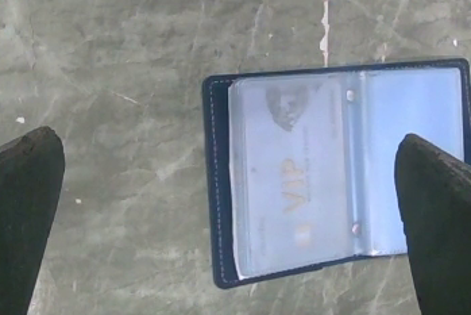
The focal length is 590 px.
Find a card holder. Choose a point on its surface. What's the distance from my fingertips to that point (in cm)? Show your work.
Where the fingertips would meet: pixel (226, 142), depth ≈ 14.9 cm
Card holder: pixel (305, 127), depth ≈ 29.2 cm
Ahead = object depth - fingertip depth = 29.2 - 14.9 = 14.3 cm
Right of the fingertips ≈ 3.3 cm
Down from the fingertips ≈ 0.9 cm
Straight-line distance = sqrt(ahead^2 + right^2 + down^2) = sqrt(14.3^2 + 3.3^2 + 0.9^2) = 14.7 cm
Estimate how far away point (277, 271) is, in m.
0.288
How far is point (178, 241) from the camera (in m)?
0.280
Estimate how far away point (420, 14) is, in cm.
32.9
